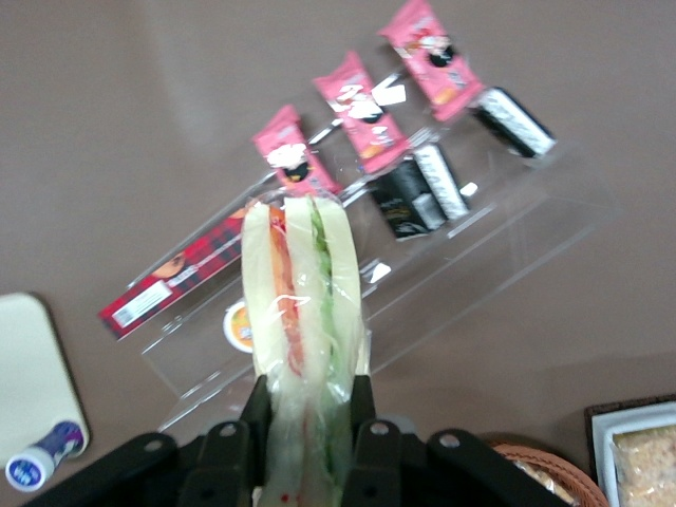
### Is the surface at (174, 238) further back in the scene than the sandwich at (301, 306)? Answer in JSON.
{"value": true}

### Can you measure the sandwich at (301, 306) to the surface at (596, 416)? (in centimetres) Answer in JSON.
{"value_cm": 56.4}

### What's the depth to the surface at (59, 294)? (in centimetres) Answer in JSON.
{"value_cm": 58.7}

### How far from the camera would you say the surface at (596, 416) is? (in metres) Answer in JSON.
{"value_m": 0.545}

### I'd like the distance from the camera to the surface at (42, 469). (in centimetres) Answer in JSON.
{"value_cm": 54.7}

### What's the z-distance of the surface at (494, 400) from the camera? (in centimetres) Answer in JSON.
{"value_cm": 57.6}

